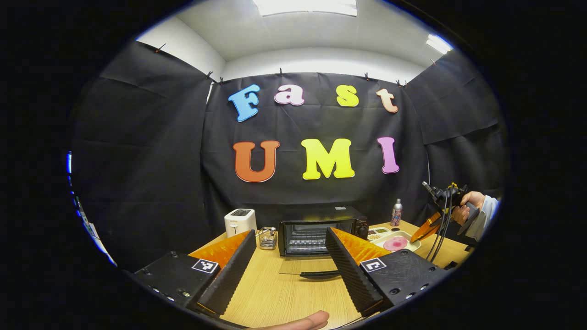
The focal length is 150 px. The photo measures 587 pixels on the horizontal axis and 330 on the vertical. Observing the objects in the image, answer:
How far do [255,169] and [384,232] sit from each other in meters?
0.873

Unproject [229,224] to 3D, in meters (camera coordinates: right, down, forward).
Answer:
(-0.280, 0.290, 0.588)

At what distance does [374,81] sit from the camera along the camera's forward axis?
37.06 inches

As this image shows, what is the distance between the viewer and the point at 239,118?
965 mm

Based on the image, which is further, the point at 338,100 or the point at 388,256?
the point at 338,100

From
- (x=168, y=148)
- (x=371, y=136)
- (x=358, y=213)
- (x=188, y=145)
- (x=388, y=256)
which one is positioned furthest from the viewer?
(x=371, y=136)

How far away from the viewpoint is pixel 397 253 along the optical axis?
62mm

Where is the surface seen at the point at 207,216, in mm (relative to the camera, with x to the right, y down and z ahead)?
(-589, 379, 865)

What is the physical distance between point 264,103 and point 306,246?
1037mm

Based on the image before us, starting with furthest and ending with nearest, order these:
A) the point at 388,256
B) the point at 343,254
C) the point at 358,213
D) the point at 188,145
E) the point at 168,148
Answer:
the point at 188,145
the point at 168,148
the point at 358,213
the point at 343,254
the point at 388,256

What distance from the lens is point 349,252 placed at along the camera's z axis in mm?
87

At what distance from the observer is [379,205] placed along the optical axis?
850mm

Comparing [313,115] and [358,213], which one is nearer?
[358,213]

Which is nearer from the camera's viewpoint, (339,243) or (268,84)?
(339,243)

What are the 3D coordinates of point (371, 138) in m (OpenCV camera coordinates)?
(0.565, -0.243, 0.901)

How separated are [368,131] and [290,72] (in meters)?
0.896

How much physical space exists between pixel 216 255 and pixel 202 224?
3.203 feet

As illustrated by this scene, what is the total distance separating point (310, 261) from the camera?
0.456 metres

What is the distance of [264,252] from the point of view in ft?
1.746

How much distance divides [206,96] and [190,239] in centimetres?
118.7

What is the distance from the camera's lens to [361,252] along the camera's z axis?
0.084 meters

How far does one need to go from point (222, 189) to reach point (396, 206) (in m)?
1.085

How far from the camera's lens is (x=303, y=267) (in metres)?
0.411
